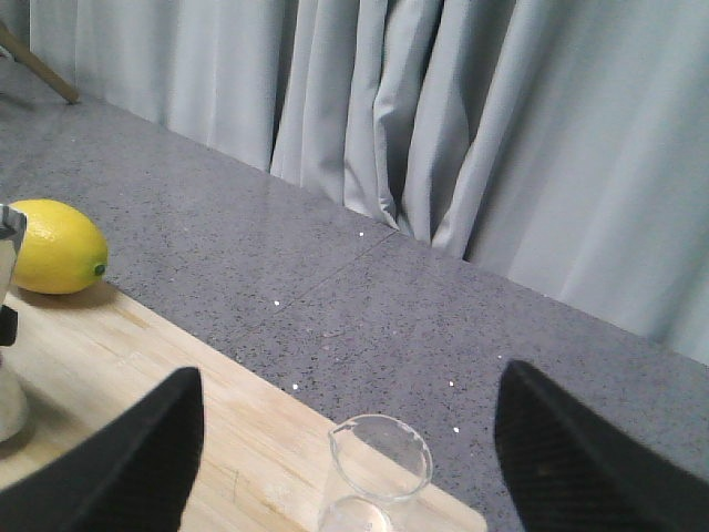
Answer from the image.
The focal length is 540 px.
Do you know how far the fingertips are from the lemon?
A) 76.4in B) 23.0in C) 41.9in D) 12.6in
D
